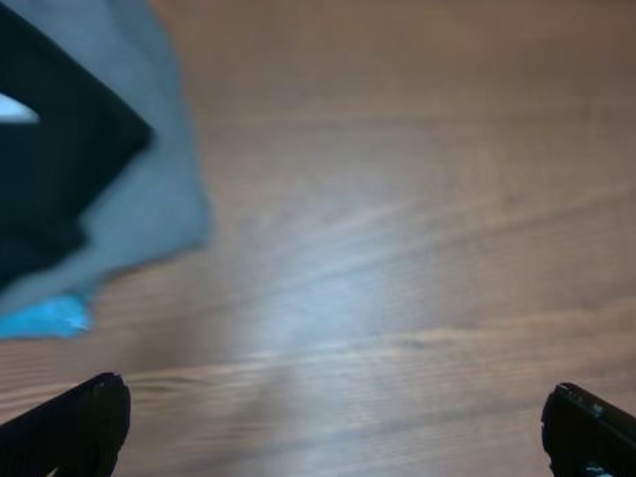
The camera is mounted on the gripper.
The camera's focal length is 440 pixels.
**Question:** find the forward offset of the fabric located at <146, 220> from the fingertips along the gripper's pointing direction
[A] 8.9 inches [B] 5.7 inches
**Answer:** A

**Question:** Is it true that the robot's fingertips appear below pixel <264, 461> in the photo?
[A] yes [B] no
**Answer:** B

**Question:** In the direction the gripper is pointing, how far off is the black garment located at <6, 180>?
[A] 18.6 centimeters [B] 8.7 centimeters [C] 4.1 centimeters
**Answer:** A

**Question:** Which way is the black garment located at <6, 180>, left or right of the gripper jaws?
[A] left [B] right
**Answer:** A

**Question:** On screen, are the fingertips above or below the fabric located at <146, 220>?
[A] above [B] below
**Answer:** B

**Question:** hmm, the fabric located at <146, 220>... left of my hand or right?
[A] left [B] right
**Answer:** A

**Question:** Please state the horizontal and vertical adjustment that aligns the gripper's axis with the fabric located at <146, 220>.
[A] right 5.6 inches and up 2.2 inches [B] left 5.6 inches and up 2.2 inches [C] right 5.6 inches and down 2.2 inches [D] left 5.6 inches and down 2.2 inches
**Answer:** D

